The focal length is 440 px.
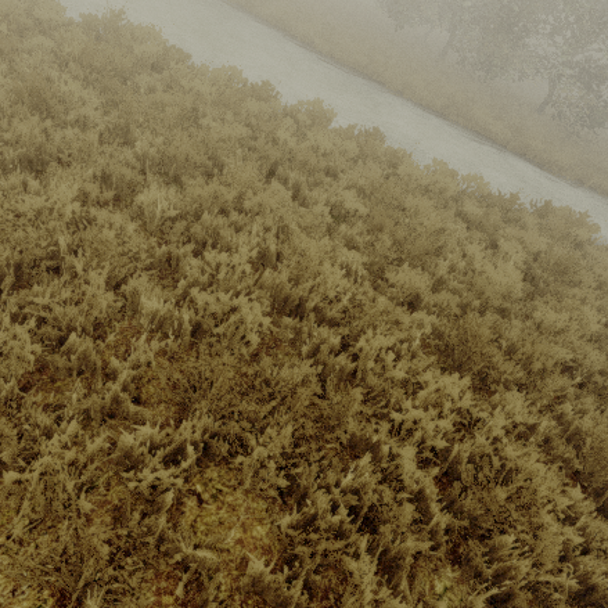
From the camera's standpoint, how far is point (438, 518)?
3.48m

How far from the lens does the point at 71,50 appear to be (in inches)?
257

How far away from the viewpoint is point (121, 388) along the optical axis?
3511 mm

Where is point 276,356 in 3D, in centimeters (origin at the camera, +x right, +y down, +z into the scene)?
(-26, 48, 440)

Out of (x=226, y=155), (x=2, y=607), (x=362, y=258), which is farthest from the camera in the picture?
(x=226, y=155)

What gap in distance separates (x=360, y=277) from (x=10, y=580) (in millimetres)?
4247

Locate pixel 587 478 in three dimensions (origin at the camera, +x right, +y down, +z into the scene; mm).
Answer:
(2845, 1712, 4604)

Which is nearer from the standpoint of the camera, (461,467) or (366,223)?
(461,467)

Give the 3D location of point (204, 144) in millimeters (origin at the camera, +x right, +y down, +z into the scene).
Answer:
(-1477, -2386, 6381)

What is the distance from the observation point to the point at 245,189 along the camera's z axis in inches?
219

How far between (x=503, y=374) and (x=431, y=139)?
1028 centimetres

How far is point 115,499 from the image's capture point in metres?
3.06

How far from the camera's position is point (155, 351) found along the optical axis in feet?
12.0

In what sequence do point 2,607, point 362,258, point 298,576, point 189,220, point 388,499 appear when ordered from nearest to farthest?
point 2,607, point 298,576, point 388,499, point 189,220, point 362,258

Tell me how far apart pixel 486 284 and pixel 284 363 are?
330 centimetres

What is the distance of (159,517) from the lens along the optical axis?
286 centimetres

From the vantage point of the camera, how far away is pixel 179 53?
8411 mm

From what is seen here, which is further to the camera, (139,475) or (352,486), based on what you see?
(352,486)

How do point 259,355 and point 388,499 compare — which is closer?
point 388,499

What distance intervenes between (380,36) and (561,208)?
18.0 m

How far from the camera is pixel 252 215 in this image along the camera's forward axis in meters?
5.54

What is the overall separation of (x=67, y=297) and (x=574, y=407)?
5431 mm

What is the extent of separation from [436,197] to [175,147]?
5073 mm
